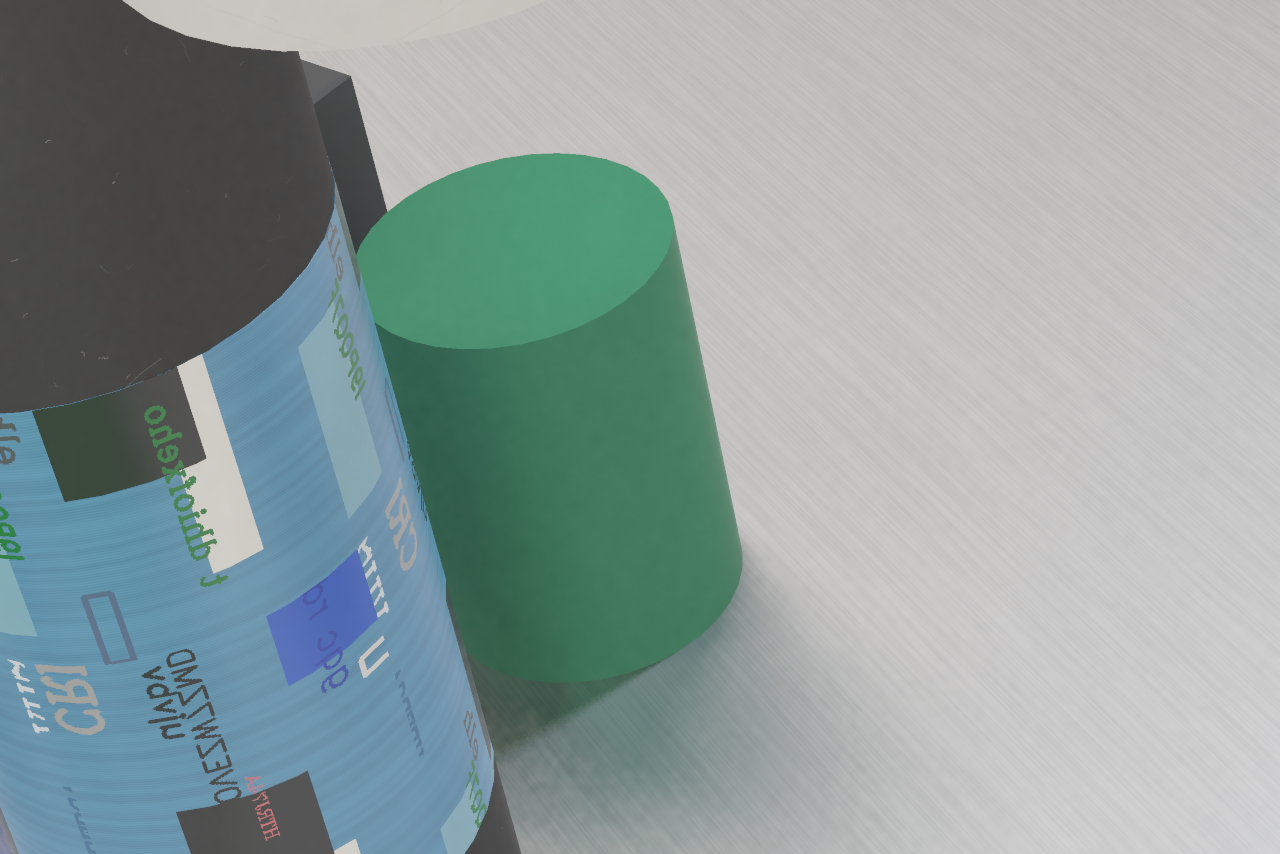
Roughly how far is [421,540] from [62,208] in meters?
0.097

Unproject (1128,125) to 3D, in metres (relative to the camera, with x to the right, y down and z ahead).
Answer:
(0.101, -0.062, 0.734)

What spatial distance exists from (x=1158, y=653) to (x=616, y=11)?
0.254 metres

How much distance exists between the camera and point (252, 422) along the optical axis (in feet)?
1.564

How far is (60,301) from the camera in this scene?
0.454 metres

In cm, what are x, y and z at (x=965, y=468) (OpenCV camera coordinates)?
(6.0, 0.8, 65.7)

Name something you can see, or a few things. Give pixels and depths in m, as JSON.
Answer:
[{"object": "cylinder", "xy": [556, 413], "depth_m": 0.593}]

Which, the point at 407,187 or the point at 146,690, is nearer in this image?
the point at 146,690

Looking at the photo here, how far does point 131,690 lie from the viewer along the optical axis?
49.4 cm

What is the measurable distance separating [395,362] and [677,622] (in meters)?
0.073

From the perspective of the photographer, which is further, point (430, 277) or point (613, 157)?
point (613, 157)

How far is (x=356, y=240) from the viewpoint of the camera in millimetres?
637

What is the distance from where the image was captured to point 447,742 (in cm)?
53.3

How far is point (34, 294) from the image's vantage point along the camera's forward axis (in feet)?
1.483

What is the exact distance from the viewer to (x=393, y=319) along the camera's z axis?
0.595 metres

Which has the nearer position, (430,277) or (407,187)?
(430,277)

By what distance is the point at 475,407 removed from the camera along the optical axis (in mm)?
593

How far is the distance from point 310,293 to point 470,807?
0.101m
